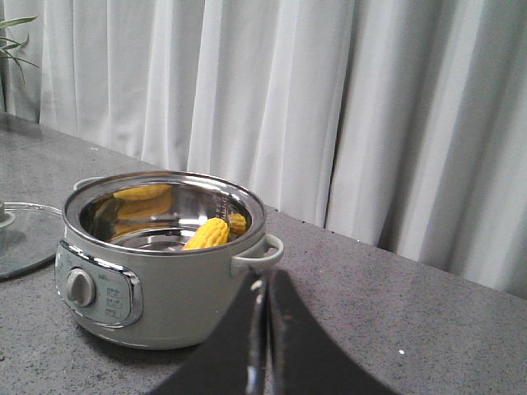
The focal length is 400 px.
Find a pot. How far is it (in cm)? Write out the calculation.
Pixel: (142, 292)
Endpoints: (56, 254), (269, 266)
Apparent size = √((269 - 56)² + (266 - 254)²) = 213 px
Actual size ≈ 22.8 cm
Depth = focal length × actual size / apparent size = 400 × 22.8 / 213 = 42.8 cm
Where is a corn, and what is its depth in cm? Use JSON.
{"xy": [212, 234], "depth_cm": 53.2}
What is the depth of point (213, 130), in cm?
90.2
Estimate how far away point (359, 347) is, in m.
0.494
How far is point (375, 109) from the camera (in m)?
0.695
